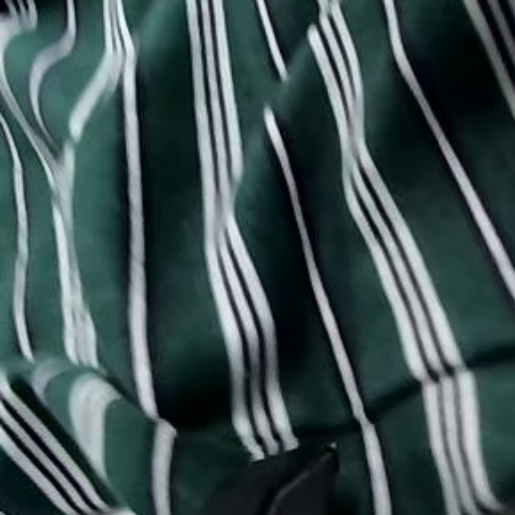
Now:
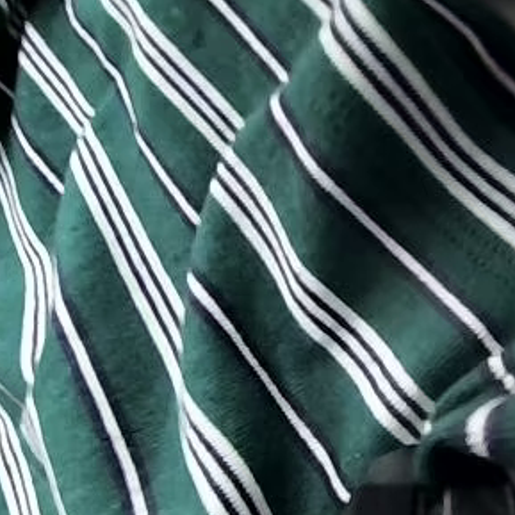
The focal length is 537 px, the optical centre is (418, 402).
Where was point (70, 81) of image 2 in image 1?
out of view
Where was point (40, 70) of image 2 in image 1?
out of view
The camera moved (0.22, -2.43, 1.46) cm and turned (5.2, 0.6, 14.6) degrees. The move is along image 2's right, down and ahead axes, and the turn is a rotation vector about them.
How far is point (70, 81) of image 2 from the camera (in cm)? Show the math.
Same point in image 1: out of view, so can't triangulate
Estimated depth ≈ 13.0 cm
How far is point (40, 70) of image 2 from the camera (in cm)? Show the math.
Same point in image 1: out of view, so can't triangulate
Estimated depth ≈ 13.9 cm
